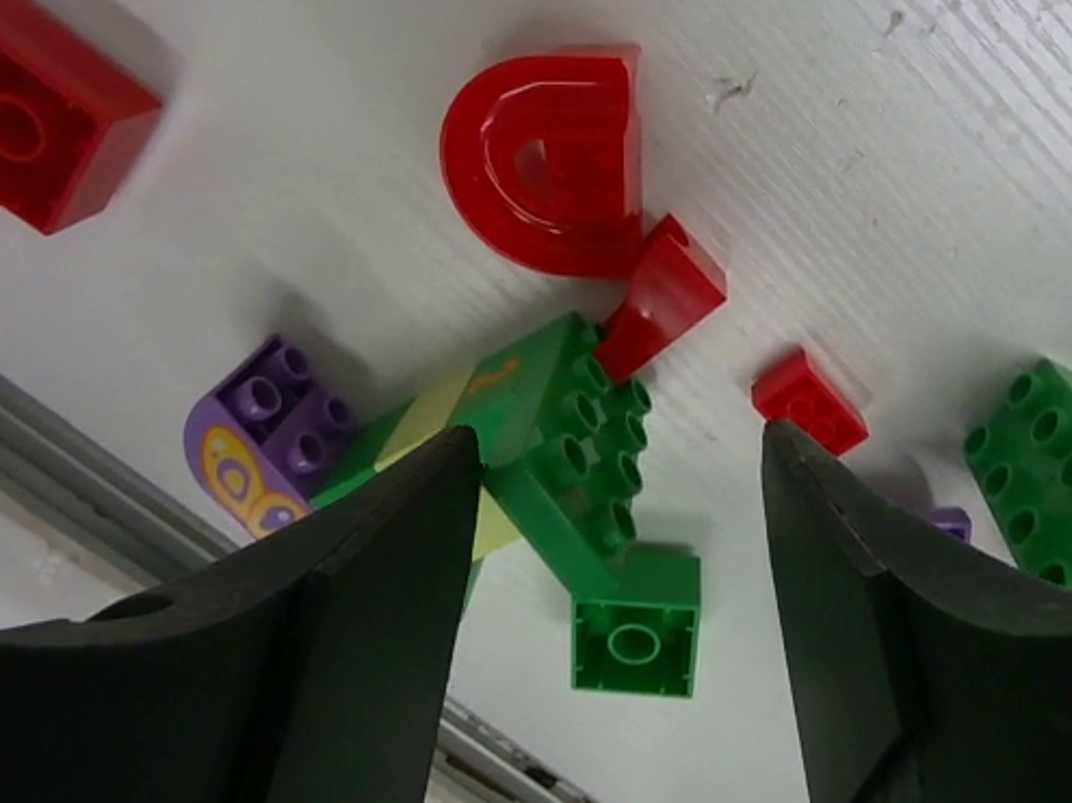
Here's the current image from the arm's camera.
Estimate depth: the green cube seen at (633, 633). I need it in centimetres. 22.2 cm
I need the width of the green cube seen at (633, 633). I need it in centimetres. 3.2 cm
